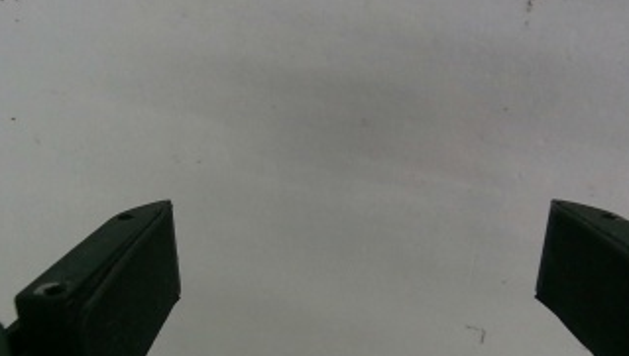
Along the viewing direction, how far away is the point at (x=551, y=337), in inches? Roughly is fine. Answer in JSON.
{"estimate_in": 6}
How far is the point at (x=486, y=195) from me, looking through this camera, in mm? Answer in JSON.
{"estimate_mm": 135}
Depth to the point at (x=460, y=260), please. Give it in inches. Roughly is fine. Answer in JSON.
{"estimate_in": 6}
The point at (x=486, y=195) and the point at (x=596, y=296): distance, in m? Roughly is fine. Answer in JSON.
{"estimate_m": 0.06}
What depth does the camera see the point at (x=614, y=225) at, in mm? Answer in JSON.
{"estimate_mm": 80}
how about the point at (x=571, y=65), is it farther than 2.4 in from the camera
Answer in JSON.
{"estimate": true}
